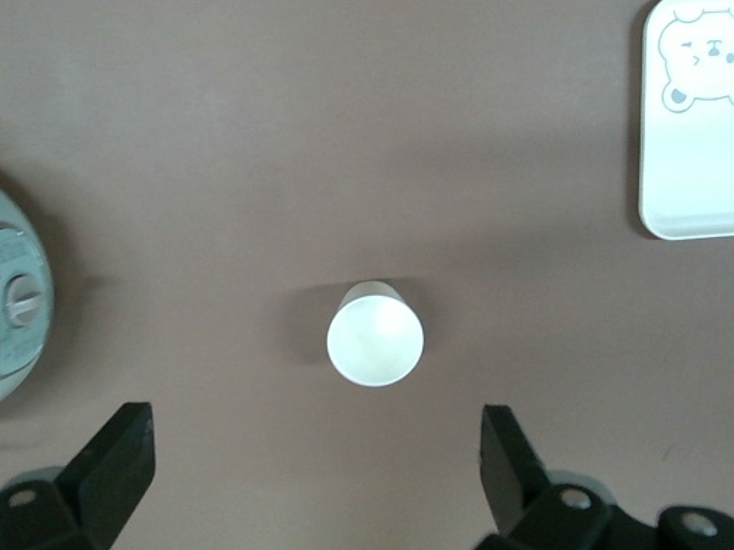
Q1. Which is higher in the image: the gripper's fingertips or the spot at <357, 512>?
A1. The gripper's fingertips.

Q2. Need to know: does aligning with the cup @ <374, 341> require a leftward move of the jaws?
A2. No.

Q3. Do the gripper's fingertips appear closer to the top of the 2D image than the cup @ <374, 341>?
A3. No.

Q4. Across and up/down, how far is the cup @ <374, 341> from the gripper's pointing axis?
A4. Right 0.027 meters; down 0.056 meters.

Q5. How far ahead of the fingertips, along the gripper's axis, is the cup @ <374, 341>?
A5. 0.279 meters.

